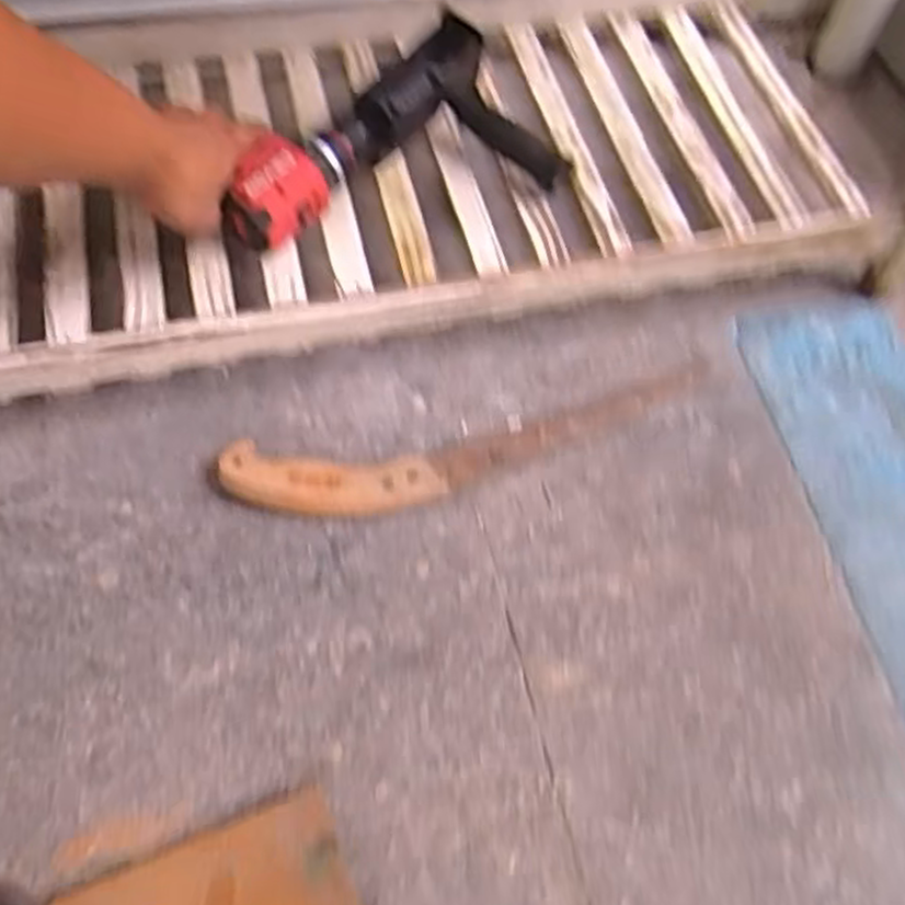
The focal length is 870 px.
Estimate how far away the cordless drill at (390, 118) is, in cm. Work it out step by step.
Endpoints: (223, 225), (484, 42)
True span ≈ 26.2 cm
Span in the image = √((484 − 223)² + (225 − 42)²) = 319 px
Distance from the camera = focal length × true span ÷ span in the image = 870 × 26.2 ÷ 319 = 71.5 cm
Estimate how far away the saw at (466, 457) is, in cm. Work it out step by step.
Endpoints: (215, 464), (707, 376)
True span ≈ 38.7 cm
Span in the image = √((707 − 215)² + (464 − 376)²) = 500 px
Distance from the camera = focal length × true span ÷ span in the image = 870 × 38.7 ÷ 500 = 67.3 cm
